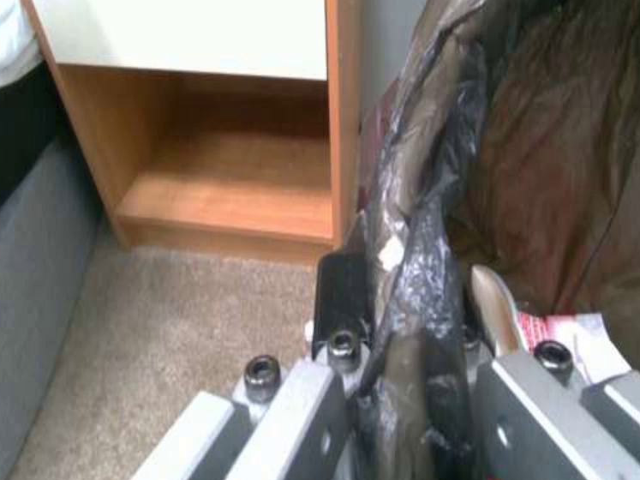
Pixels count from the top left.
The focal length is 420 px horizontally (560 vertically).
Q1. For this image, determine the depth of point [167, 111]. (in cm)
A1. 86.5 cm

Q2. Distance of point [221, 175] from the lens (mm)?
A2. 788 mm

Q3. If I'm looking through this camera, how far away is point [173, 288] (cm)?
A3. 74.1 cm

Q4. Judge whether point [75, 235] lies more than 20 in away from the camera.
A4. Yes

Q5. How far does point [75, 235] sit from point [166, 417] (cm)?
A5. 30.0 cm

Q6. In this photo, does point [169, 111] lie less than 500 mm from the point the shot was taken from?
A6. No

